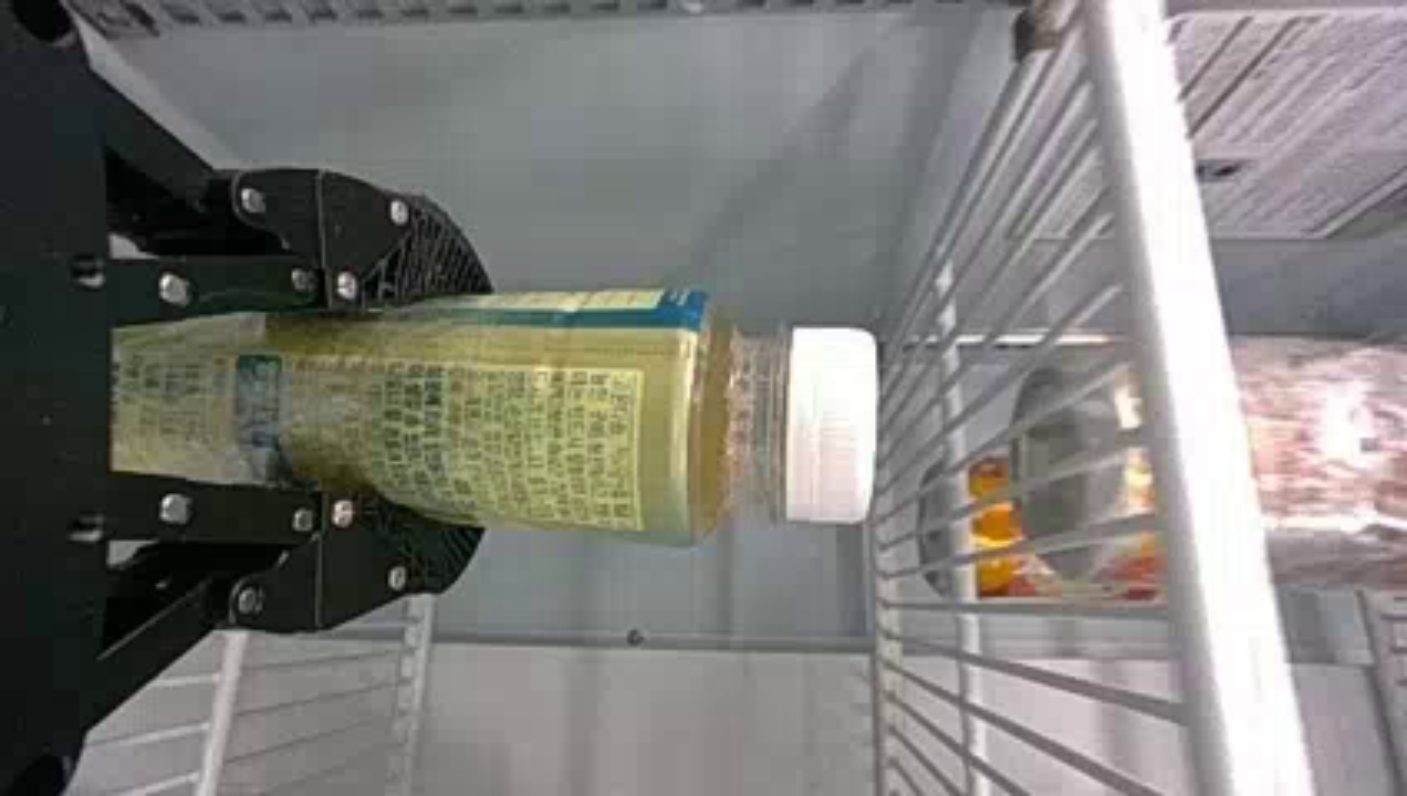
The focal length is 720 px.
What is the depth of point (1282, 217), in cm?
31.1
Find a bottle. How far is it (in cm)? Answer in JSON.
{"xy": [525, 409], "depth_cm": 13.8}
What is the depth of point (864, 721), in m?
0.418
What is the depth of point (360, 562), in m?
0.141
